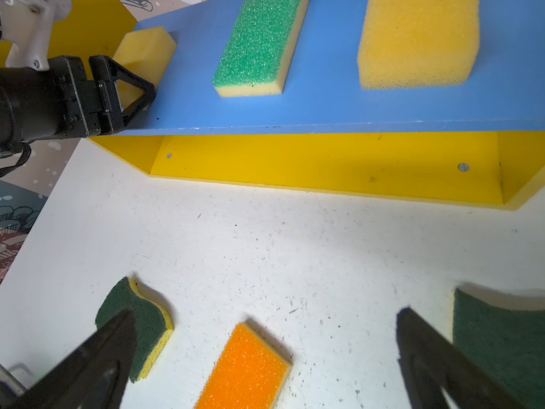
**Question:** how far is the hand from the coarse green-topped sponge at (x=255, y=60) at the finger tips
[mm]
**Answer:** 204 mm

**Question:** how far is the hand from the orange-topped sponge at (x=250, y=372) at the finger tips
[mm]
**Answer:** 223 mm

